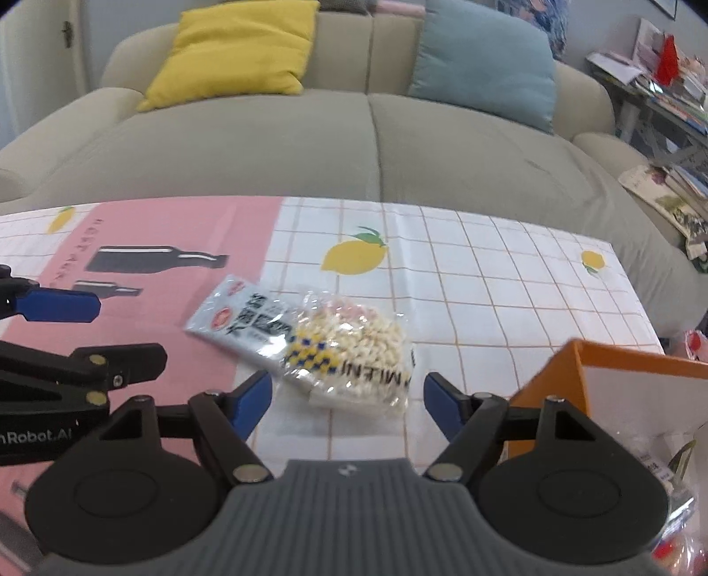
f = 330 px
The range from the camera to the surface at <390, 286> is 0.30 metres.
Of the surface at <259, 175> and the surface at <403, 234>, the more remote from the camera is the surface at <259, 175>.
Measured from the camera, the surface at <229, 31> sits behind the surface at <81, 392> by 0.56 metres.
